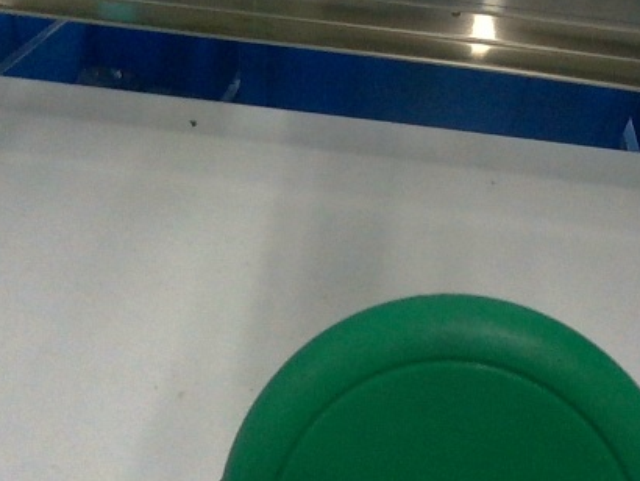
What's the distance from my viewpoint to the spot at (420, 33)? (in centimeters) Its depth is about 33.7 centimeters.
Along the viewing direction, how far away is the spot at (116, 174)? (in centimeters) About 41.3 centimeters from the camera.
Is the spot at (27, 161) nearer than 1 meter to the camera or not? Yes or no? Yes.
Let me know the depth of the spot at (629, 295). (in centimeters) Looks like 34.5 centimeters.
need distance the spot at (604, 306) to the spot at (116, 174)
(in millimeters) roughly 310 millimeters
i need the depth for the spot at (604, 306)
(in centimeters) Its depth is about 34.0 centimeters.
